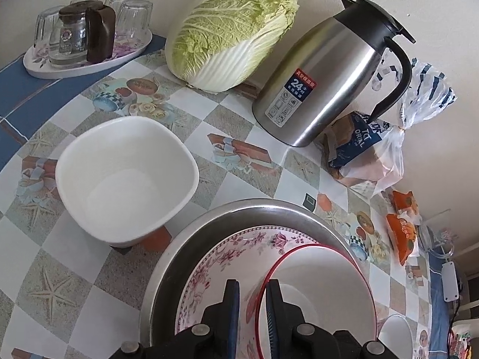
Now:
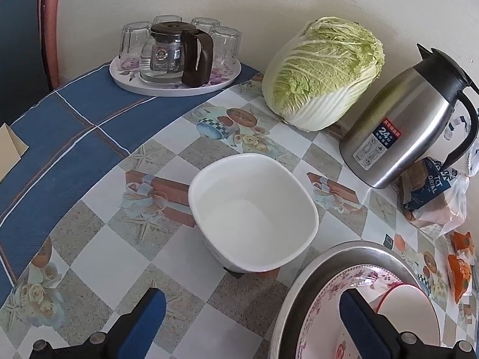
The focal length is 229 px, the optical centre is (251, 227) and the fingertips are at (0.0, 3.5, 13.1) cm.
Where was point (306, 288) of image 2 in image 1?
[185, 257]
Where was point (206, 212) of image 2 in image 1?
[84, 186]
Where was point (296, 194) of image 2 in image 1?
[176, 152]
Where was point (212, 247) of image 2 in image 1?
[76, 221]
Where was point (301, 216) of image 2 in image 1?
[180, 175]
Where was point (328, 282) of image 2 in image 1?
[211, 250]
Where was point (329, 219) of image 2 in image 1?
[232, 180]
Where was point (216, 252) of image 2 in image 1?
[80, 226]
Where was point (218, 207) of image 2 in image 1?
[100, 179]
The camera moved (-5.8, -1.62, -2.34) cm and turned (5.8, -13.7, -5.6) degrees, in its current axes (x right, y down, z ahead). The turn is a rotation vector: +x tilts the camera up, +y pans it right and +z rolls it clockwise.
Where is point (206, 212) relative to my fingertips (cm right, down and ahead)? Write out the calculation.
Same point in image 1: (84, 186)
Lens distortion: too large to triangulate
Estimated depth ~ 23.4 cm
Right of the camera = (x - centre x) * depth / focal length = (206 - 251) * 23.4 / 229 = -4.6 cm
Down from the camera = (y - centre y) * depth / focal length = (212 - 227) * 23.4 / 229 = -1.5 cm
From the fingertips = (right, down, depth) - fingertips = (-4.6, -1.5, 23.4) - (0.0, 3.5, 13.1) = (-4.6, -5.0, 10.3) cm
Is that point where the fingertips would close? no
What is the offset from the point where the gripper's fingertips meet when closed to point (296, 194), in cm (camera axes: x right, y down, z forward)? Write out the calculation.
Same point in image 1: (176, 152)
Lens distortion: too large to triangulate
Estimated depth ~ 22.3 cm
Right of the camera = (x - centre x) * depth / focal length = (296 - 251) * 22.3 / 229 = 4.4 cm
Down from the camera = (y - centre y) * depth / focal length = (194 - 227) * 22.3 / 229 = -3.2 cm
From the fingertips = (right, down, depth) - fingertips = (4.4, -3.2, 22.3) - (0.0, 3.5, 13.1) = (4.4, -6.7, 9.2) cm
Is that point where the fingertips would close? no
